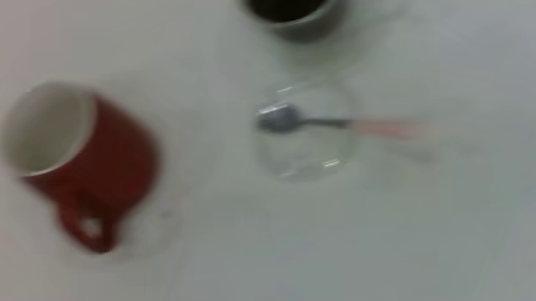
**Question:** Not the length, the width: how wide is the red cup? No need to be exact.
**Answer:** 112 mm

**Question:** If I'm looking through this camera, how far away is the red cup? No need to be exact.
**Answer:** 544 mm

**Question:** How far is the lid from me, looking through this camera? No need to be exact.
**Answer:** 580 mm

